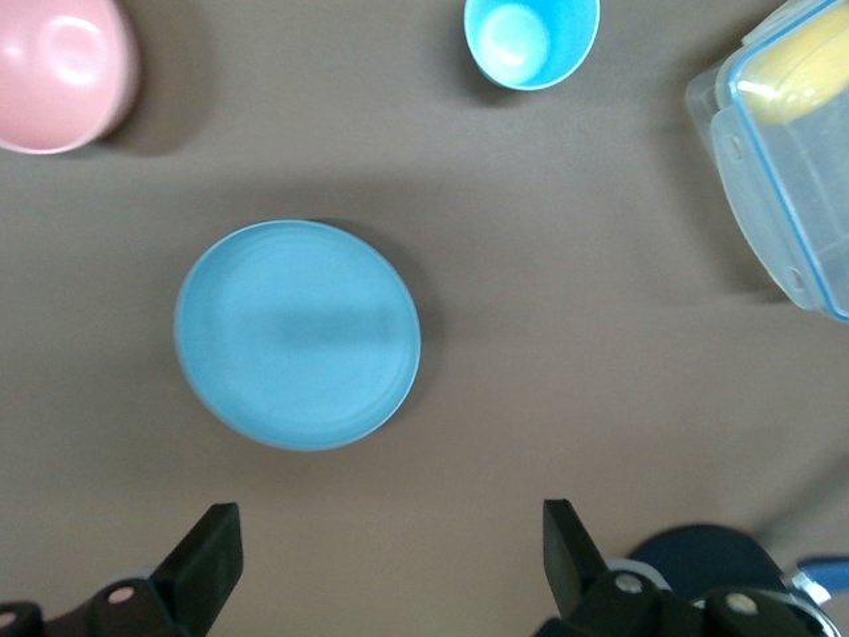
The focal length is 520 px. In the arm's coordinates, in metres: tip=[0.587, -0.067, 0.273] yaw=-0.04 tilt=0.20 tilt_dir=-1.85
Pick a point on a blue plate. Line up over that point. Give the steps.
Blue plate: at (297, 333)
Spot straight below the gripper: (426, 292)
Error right in the image ≈ -0.111 m
Error up in the image ≈ -0.035 m
Image right, in the arm's axes = (cos(yaw), sin(yaw)) = (cos(-0.04), sin(-0.04)) = (0.999, -0.040)
Image up, in the arm's axes = (-sin(yaw), cos(yaw)) = (0.040, 0.999)
Move = error right · image right + error up · image up = -0.111 · (0.999, -0.040) + (-0.035) · (0.040, 0.999) = (-0.112, -0.031) m
Target = tip + move = (0.587, -0.067) + (-0.112, -0.031) = (0.475, -0.098) m
Length of the move = √((-0.112)² + (-0.031)²) = 0.116 m
Lined up already (within 0.02 m)? 0.116 ≥ 0.02, so no
